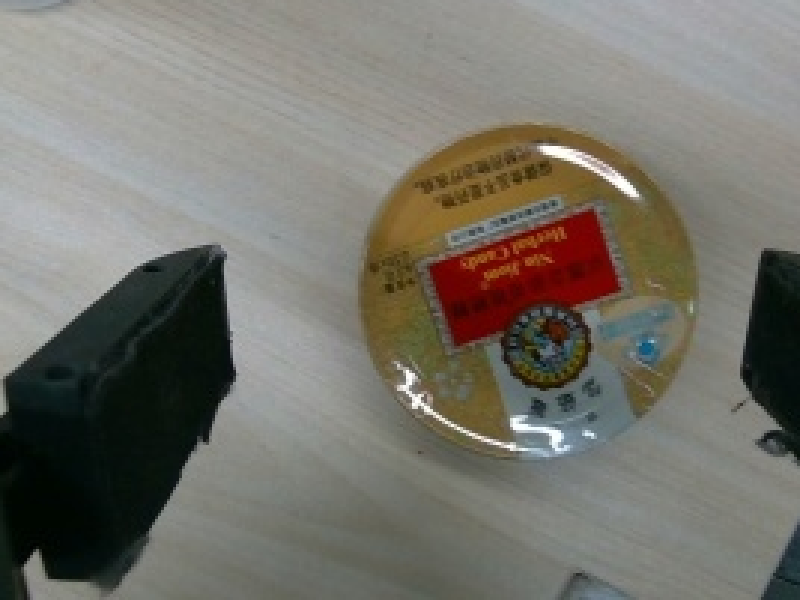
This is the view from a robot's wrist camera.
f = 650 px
I'm about to grab the round golden candy tin. How wide is it? Answer in a sentence. The estimated width of the round golden candy tin is 6.9 centimeters.
